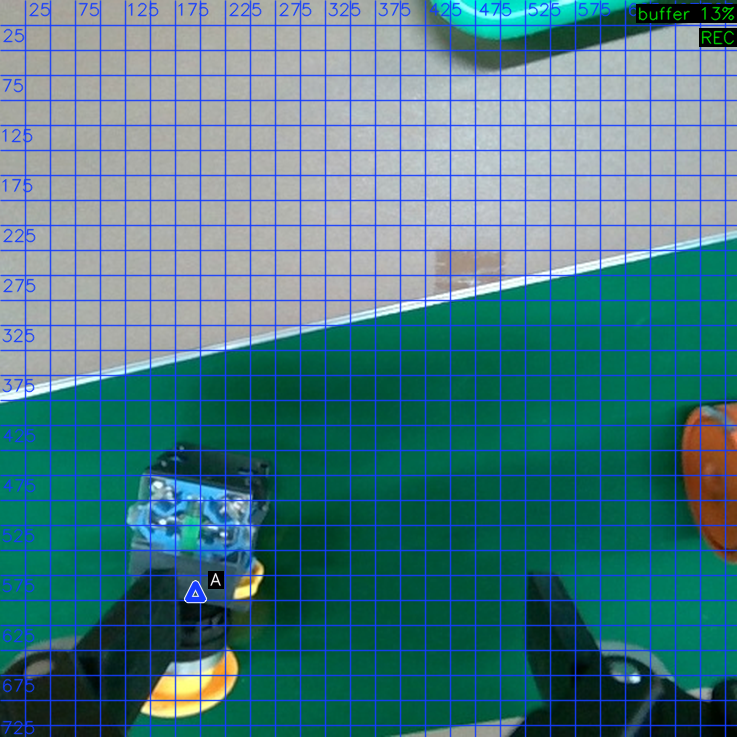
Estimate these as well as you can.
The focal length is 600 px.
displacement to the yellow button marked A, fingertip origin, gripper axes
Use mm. Left 45 millimetres; down 2 millimetres; forward 0 millimetres.
